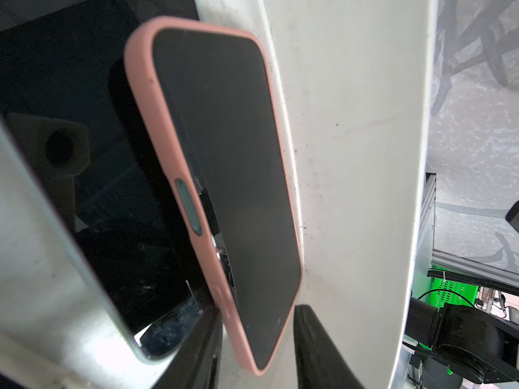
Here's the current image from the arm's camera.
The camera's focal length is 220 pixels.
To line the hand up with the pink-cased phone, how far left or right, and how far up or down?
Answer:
Left by 32 mm, up by 86 mm
